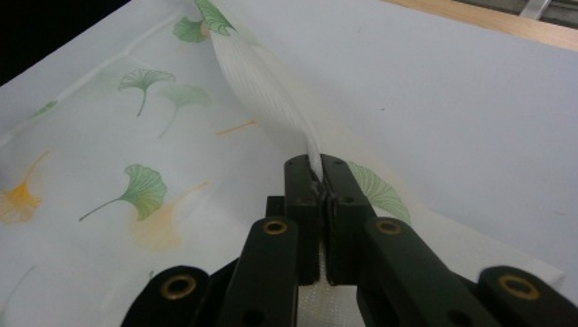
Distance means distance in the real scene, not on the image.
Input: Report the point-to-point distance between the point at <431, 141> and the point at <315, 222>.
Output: 16.5 cm
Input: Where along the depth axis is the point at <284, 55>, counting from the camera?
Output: 28.0 cm
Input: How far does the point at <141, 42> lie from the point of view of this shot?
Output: 31.8 cm
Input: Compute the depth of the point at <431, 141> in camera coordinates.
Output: 21.2 cm
